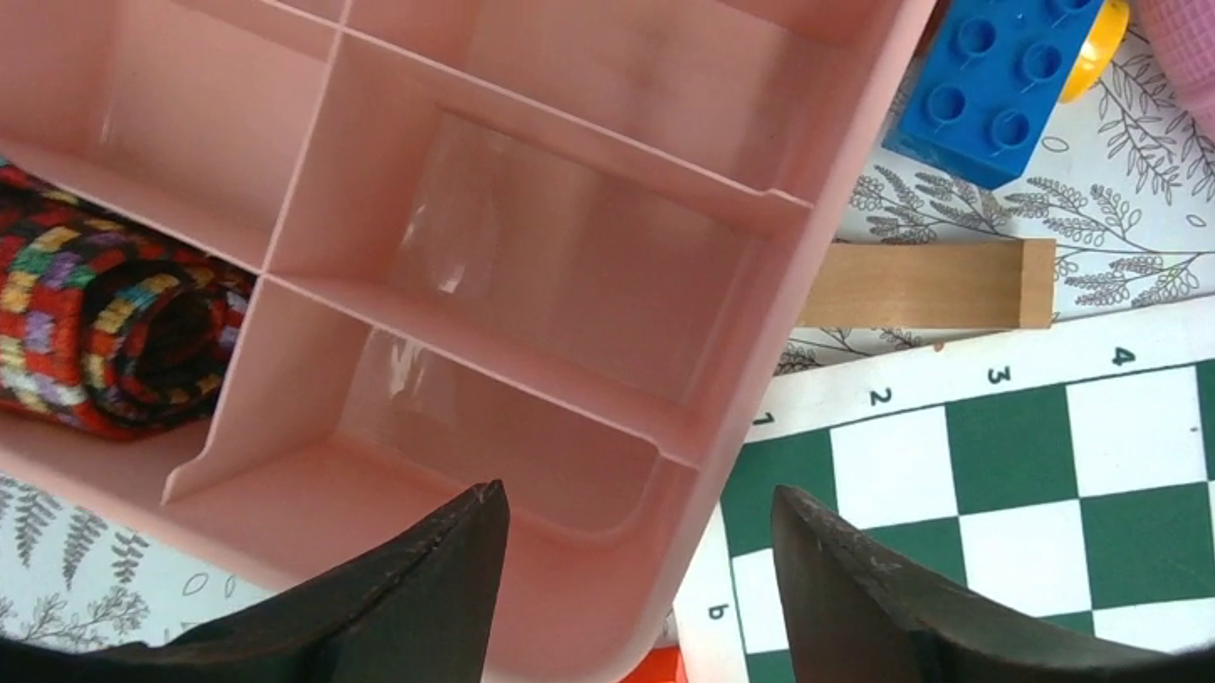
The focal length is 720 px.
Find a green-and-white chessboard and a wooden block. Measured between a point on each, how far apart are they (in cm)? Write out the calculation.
Green-and-white chessboard: at (1096, 462), depth ≈ 22.1 cm
Wooden block: at (977, 286), depth ≈ 20.5 cm
Difference across the image ≈ 6.8 cm
Depth difference = 22.1 - 20.5 = 1.6 cm
Straight-line distance = sqrt(difference across the image^2 + depth difference^2) = sqrt(6.8^2 + 1.6^2) = 7.0 cm
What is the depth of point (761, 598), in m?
0.237
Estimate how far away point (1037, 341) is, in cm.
21.8
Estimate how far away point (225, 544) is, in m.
0.163
